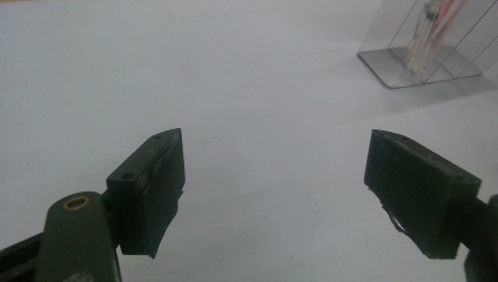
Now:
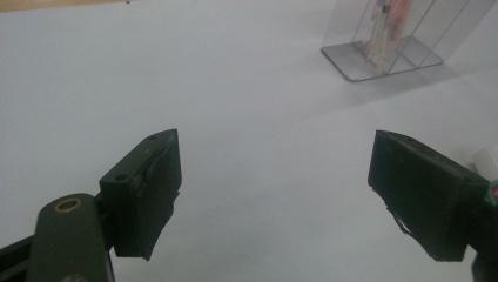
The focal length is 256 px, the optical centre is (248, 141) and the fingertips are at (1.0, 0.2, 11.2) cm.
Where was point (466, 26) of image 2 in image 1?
out of view
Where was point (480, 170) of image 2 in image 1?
out of view
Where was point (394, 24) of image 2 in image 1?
[439, 32]
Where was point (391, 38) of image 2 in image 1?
[434, 47]
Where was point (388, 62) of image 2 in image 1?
[428, 71]
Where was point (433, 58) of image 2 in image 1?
[472, 69]
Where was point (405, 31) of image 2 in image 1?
[446, 40]
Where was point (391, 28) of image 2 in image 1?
[436, 37]
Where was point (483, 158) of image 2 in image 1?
out of view
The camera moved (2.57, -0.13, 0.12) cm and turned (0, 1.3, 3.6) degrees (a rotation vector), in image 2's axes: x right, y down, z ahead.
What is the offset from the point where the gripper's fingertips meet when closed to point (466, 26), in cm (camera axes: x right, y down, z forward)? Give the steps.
In image 1: out of view, so can't triangulate
Depth ~ 23.1 cm
Right of the camera ~ 19.9 cm
Down from the camera ~ -10.5 cm
Offset = (right, down, depth) - fingertips = (19.9, -10.5, 23.1) - (1.0, 0.2, 11.2) = (18.9, -10.7, 11.9) cm
Between the fingers? no
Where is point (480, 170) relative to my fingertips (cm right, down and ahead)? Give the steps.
In image 1: out of view, so can't triangulate
Depth ~ 17.9 cm
Right of the camera ~ 16.4 cm
Down from the camera ~ 2.1 cm
Offset = (right, down, depth) - fingertips = (16.4, 2.1, 17.9) - (1.0, 0.2, 11.2) = (15.4, 1.9, 6.7) cm
Between the fingers? no
